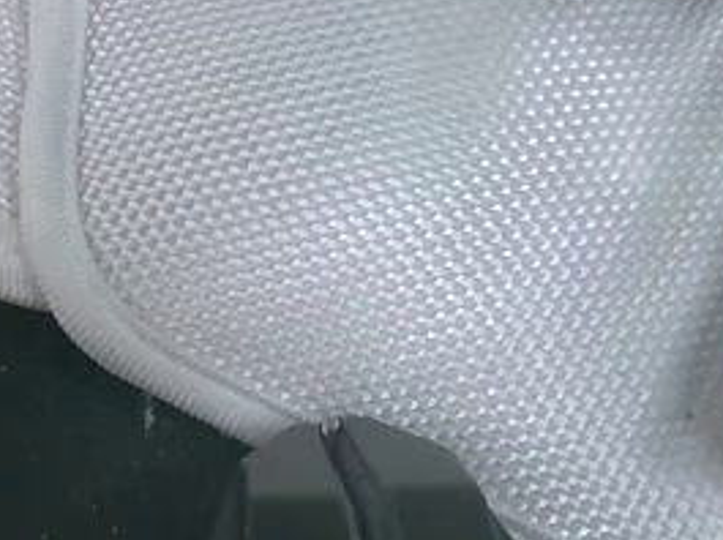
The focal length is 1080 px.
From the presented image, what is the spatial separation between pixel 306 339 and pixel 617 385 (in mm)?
28

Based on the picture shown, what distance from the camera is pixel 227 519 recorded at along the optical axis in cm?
7.3

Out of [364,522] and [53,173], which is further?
[53,173]

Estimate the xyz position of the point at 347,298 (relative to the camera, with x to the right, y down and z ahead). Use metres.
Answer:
(-0.001, 0.003, 0.097)

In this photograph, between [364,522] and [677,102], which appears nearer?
[364,522]

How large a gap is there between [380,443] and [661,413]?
0.03m

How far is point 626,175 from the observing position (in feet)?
0.35

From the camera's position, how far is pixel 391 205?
0.332ft

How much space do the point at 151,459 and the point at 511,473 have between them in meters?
0.03

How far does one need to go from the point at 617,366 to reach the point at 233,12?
50 millimetres

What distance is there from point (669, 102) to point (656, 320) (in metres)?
0.02

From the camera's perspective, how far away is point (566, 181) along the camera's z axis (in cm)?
10.6

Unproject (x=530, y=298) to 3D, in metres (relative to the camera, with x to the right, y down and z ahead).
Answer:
(0.015, 0.003, 0.100)

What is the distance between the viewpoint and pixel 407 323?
0.10 m

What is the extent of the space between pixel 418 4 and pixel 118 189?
0.04 metres

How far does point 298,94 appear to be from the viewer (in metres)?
0.10

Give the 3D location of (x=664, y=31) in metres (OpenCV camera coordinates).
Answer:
(0.030, -0.024, 0.115)

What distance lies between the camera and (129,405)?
0.328 ft

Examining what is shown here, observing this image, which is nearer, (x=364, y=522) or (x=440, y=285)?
(x=364, y=522)

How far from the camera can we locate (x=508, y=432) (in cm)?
9.4

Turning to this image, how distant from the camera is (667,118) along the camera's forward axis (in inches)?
4.40
